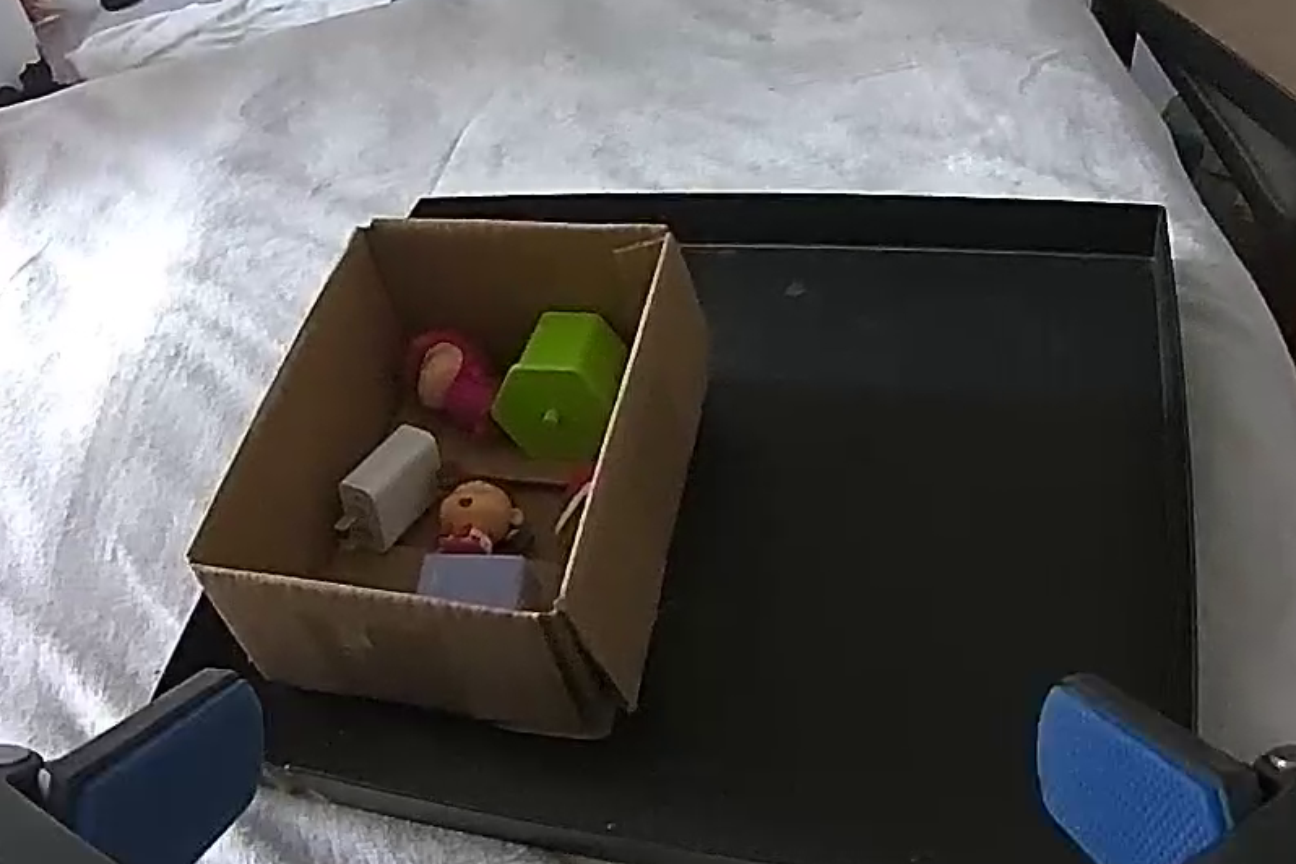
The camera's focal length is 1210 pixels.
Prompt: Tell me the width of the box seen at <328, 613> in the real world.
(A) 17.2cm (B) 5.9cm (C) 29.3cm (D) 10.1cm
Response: A

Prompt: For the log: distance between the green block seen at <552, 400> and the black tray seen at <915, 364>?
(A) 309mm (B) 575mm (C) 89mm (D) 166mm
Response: D

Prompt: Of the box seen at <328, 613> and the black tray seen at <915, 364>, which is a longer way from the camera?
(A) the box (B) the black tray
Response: B

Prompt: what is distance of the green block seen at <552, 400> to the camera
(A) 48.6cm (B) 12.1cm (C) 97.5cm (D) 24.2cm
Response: A

